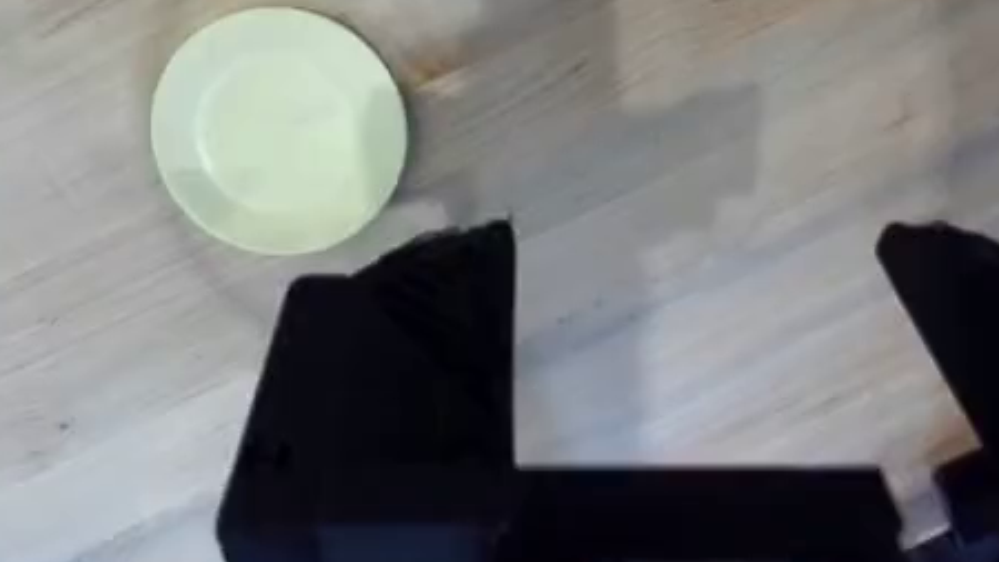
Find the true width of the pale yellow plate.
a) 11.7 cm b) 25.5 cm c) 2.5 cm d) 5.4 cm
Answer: a) 11.7 cm
